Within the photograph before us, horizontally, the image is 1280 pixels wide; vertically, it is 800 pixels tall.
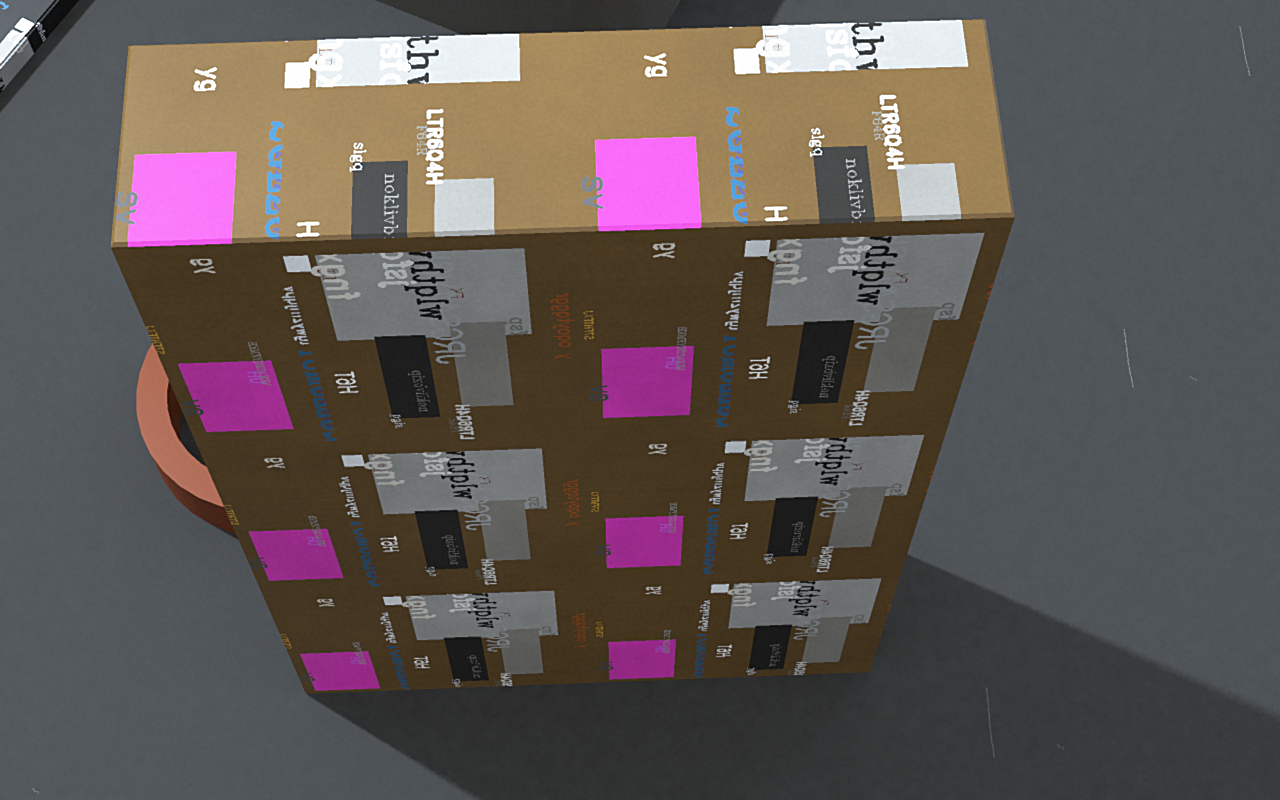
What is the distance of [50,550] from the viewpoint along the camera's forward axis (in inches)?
28.67

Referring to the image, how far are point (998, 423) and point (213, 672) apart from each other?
300mm

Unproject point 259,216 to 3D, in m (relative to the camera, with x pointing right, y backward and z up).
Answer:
(-0.083, -0.441, 0.040)

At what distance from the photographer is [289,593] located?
620 millimetres

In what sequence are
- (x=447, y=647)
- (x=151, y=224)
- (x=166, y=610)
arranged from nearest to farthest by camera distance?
(x=151, y=224) < (x=447, y=647) < (x=166, y=610)

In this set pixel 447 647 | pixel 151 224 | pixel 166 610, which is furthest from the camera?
pixel 166 610

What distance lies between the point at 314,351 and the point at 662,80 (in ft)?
0.348

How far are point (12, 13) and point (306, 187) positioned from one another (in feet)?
1.425

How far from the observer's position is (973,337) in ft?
1.611

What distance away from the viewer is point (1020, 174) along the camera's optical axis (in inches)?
31.64

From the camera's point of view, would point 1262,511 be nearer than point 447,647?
No

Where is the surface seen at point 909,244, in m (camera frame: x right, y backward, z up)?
(0.060, -0.451, 0.035)

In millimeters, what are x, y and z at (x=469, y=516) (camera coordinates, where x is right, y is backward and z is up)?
(-48, -574, -33)

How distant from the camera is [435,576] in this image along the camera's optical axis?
2.010ft

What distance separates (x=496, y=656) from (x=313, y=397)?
197 millimetres

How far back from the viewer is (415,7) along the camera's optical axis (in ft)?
2.729

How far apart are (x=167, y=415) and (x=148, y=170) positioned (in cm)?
29.2

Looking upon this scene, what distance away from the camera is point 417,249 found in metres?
0.444

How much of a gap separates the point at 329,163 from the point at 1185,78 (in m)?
0.484

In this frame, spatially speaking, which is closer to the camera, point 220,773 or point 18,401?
point 220,773

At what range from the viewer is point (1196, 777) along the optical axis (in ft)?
2.271

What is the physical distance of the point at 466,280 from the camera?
45.7cm

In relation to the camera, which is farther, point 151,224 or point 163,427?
point 163,427
